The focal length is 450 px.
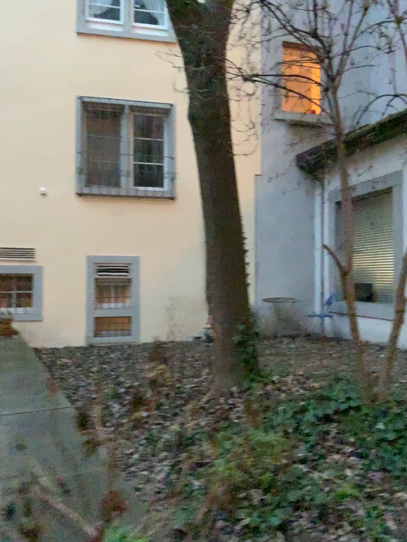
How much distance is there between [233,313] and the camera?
12.1 ft

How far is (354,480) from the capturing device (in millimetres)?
2346

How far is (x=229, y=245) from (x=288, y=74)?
1541mm

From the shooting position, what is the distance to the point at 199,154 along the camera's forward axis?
3721 mm

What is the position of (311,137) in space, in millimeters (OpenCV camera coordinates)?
(925, -1083, 3826)

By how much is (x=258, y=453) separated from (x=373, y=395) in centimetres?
101

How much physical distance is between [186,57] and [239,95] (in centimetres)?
63

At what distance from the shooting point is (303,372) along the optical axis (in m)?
3.58

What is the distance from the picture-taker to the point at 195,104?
3.39 meters

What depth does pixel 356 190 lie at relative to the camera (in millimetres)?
3709

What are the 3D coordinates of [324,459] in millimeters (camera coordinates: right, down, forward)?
(690, 1103, 2555)

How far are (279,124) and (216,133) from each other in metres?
0.53

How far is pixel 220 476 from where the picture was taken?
223 centimetres

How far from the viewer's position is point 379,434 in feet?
8.93

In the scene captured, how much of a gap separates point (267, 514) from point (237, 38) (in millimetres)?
3027

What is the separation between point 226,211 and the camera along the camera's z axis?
3713 millimetres

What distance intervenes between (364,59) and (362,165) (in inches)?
44.3

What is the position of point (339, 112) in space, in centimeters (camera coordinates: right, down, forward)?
(107, -120, 352)
